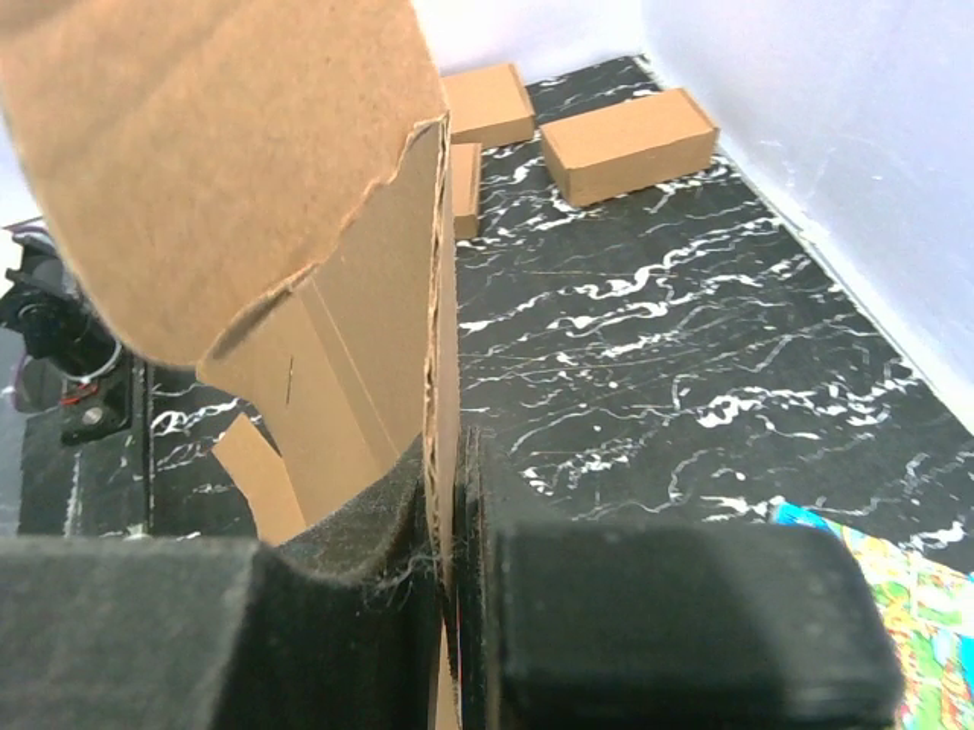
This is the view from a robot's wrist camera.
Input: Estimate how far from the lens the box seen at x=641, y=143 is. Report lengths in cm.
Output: ~67.3 centimetres.
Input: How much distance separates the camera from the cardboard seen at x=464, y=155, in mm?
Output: ~728 millimetres.
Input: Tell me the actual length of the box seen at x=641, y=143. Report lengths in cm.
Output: ~19.0 centimetres.
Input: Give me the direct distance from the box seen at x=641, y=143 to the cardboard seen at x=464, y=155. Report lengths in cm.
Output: ~20.9 centimetres.
